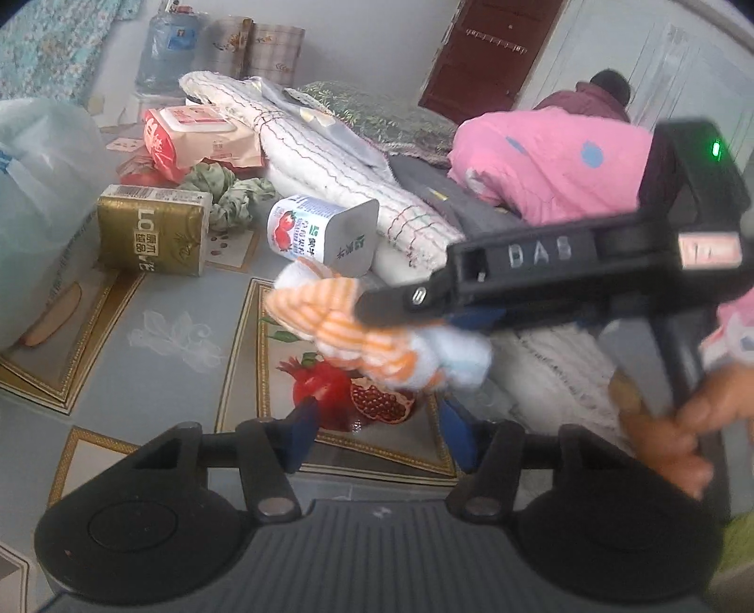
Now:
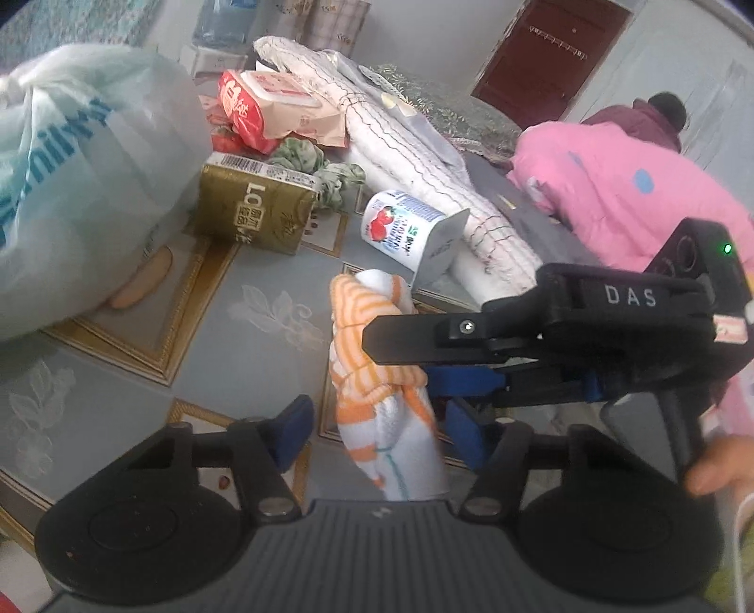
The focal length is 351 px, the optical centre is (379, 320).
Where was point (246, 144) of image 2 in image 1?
[164, 178]
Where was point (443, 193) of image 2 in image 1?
[357, 192]
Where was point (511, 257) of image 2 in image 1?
[433, 244]
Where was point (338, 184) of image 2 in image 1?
[245, 200]
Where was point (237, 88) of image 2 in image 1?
[154, 125]
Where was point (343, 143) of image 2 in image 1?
[260, 162]
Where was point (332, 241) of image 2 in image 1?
[242, 258]
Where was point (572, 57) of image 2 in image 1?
[512, 53]
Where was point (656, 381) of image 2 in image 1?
moved
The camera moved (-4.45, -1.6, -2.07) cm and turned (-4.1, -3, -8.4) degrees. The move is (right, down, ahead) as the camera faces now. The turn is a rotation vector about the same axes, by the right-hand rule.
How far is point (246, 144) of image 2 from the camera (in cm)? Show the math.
Same point in image 1: (164, 178)
Lens distortion: too large to triangulate
Estimated depth ≈ 31.3 cm
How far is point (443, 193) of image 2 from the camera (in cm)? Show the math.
Same point in image 1: (357, 192)
Lens distortion: too large to triangulate
Estimated depth ≈ 30.3 cm
